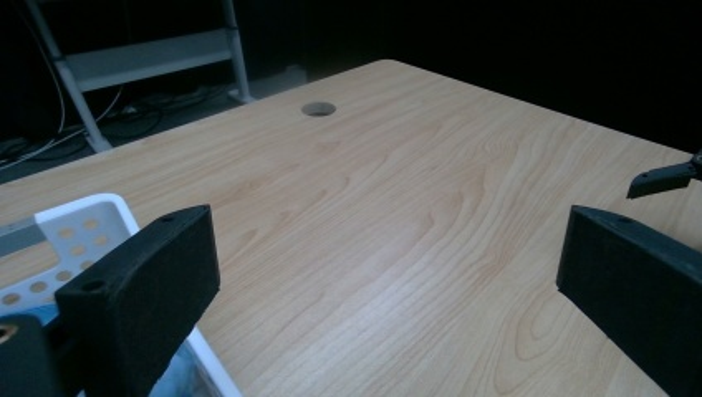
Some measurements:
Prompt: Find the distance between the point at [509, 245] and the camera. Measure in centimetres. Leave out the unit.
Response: 31.2

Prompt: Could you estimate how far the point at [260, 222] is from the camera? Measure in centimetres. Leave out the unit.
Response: 32.9

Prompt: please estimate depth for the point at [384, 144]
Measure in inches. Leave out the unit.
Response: 17.4

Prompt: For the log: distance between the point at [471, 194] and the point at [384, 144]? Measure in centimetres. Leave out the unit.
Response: 12.7

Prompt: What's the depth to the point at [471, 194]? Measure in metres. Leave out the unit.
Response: 0.367

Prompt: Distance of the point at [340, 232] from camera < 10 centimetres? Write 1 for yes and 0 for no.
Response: 0

